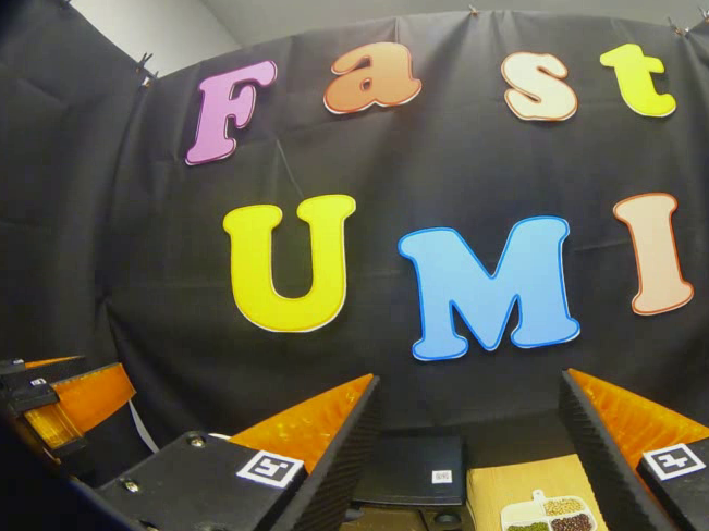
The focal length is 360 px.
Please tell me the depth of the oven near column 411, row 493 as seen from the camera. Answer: about 16.4 inches
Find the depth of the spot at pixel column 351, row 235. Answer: about 27.7 inches
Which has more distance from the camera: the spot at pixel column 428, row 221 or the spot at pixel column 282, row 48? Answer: the spot at pixel column 282, row 48
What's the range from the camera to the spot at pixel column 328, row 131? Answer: about 29.2 inches
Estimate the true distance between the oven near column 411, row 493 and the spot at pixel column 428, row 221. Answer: about 21.9 inches
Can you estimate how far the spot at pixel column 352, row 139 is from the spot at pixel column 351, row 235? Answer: about 9.5 inches
